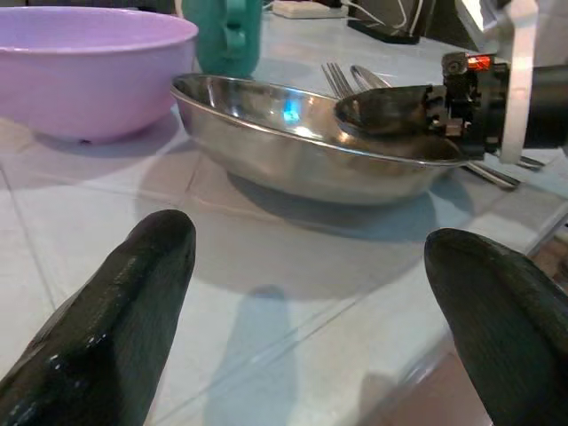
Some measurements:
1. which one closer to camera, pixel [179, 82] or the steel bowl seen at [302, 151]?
the steel bowl seen at [302, 151]
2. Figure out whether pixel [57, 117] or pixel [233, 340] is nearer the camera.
pixel [233, 340]
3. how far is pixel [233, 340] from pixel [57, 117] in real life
15.8 cm
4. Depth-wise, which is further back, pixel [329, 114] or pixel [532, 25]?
pixel [329, 114]
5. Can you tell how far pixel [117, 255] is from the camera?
7.1 cm
